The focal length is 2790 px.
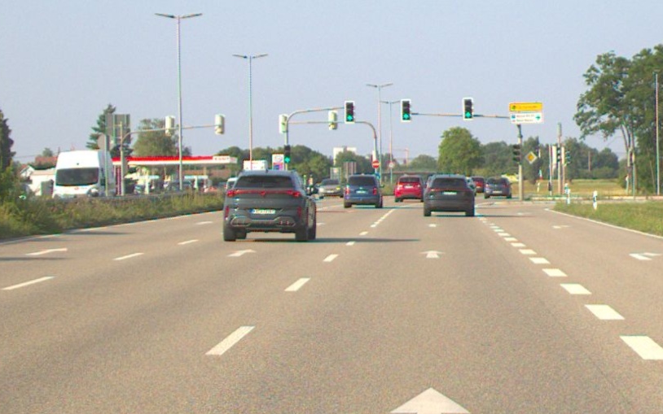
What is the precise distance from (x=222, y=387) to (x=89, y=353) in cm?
373

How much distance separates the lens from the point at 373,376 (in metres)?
20.3

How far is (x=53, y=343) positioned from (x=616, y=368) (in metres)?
5.29

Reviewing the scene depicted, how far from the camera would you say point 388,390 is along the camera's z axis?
1915 centimetres

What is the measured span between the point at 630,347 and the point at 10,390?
6566mm

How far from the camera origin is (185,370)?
2095 cm

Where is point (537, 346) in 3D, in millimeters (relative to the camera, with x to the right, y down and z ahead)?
(1769, 1191, 23862)

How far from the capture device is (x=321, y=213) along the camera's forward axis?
59374 mm

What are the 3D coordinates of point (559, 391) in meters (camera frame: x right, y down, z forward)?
(1.55, 1.26, 19.02)

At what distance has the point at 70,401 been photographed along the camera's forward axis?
18262mm

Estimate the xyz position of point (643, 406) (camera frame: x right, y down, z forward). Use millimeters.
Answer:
(2019, 1285, 18013)

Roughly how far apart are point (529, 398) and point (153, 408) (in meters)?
2.64

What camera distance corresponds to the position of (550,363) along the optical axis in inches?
854

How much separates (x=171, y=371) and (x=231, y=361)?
1035 mm

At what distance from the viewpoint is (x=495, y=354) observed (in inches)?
896

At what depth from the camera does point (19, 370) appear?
2084 centimetres

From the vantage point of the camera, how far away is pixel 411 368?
69.5ft

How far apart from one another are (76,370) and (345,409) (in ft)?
12.1
